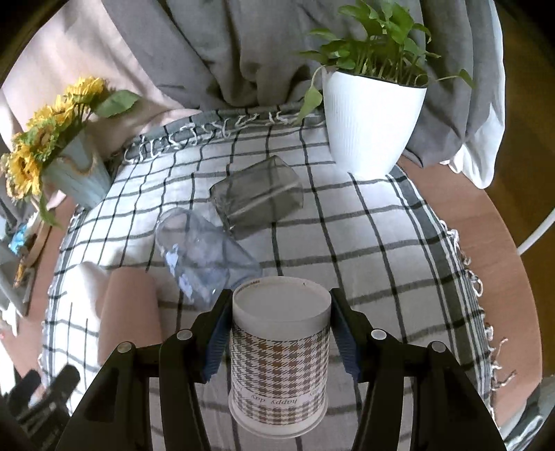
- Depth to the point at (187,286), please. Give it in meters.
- approximately 0.163 meters
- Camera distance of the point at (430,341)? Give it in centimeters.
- approximately 16.1 centimeters
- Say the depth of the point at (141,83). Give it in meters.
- approximately 0.296 meters
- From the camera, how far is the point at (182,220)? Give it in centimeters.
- approximately 19.6 centimeters
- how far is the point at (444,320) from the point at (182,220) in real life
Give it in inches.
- approximately 11.6 inches
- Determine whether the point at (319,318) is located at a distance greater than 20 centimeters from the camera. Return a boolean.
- false
